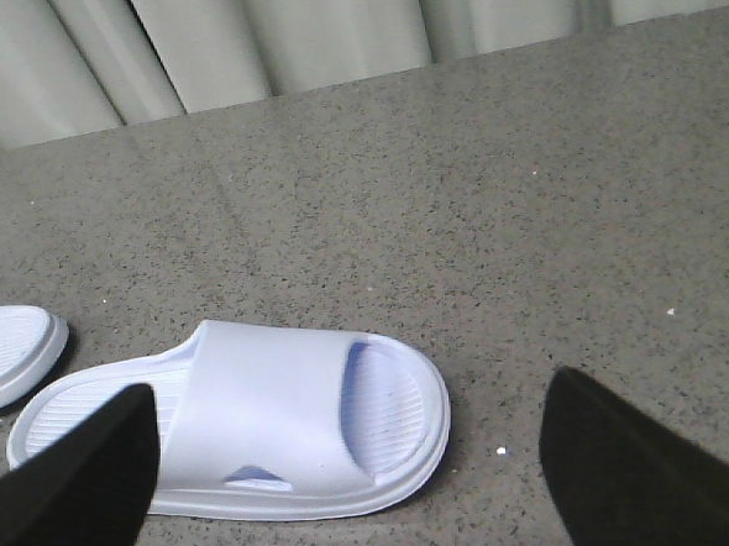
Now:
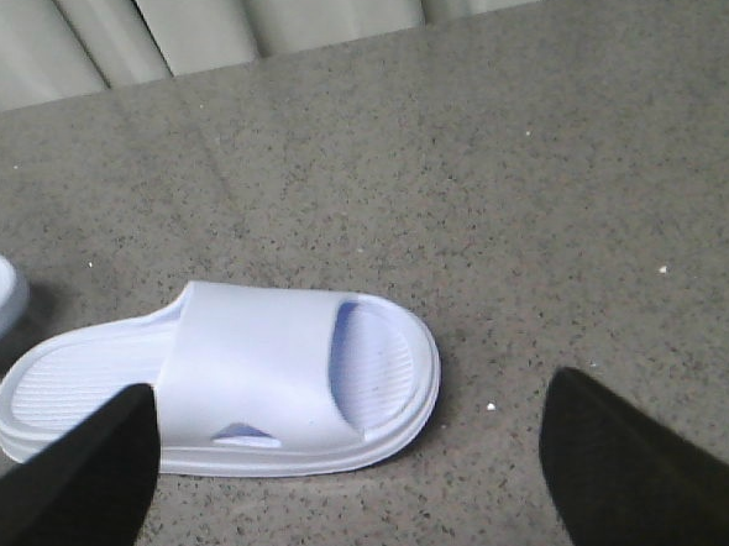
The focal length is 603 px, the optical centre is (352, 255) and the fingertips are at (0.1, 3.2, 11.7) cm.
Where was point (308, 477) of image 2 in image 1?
[318, 522]
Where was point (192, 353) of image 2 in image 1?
[205, 394]
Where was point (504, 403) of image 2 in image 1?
[515, 447]
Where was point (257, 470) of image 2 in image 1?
[268, 513]
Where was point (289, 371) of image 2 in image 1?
[300, 412]
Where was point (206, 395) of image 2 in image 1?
[219, 437]
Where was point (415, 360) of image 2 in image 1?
[426, 402]
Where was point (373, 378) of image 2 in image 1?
[384, 420]
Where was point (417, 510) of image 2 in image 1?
out of view
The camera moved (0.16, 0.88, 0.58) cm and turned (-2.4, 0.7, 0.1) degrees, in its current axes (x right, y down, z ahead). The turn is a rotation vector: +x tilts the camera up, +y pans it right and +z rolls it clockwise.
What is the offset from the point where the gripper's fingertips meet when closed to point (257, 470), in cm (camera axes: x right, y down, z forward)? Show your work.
In image 1: (268, 513)
Lens distortion: small
Corrected for the turn = (268, 513) rotated by (2.4, -0.7, -0.1) degrees = (262, 484)
Disparity in y = 484 − 470 = 14 px
Pixels from centre = 484 − 255 = 229 px
Depth = (focal length × move down − pixels from centre × move ahead) ÷ disparity = (603 × 0.88 − 229 × 0.58) ÷ 14 = (530.64 − 132.82) ÷ 14 = 397.82 ÷ 14 = 28.4 cm
Right of the camera = (x − centre x) × depth ÷ focal length = (257 − 352) × 28.4 ÷ 603 = -4.5 cm
Down from the camera = (y − centre y) × depth ÷ focal length = (470 − 255) × 28.4 ÷ 603 = 10.1 cm
Offset = (right, down, depth) − fingertips = (-4.5, 10.1, 28.4) − (0.1, 3.2, 11.7) = (-4.6, 6.9, 16.7) cm
Between the fingers? no
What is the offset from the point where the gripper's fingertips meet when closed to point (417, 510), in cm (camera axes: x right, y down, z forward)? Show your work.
In image 1: out of view, so can't triangulate
Estimated depth ≈ 26.2 cm
Right of the camera = (x − centre x) × depth ÷ focal length = (417 − 352) × 26.2 ÷ 603 = 2.8 cm
Down from the camera = (y − centre y) × depth ÷ focal length = (510 − 255) × 26.2 ÷ 603 = 11.1 cm
Offset = (right, down, depth) − fingertips = (2.8, 11.1, 26.2) − (0.1, 3.2, 11.7) = (2.7, 7.9, 14.5) cm
Between the fingers? no
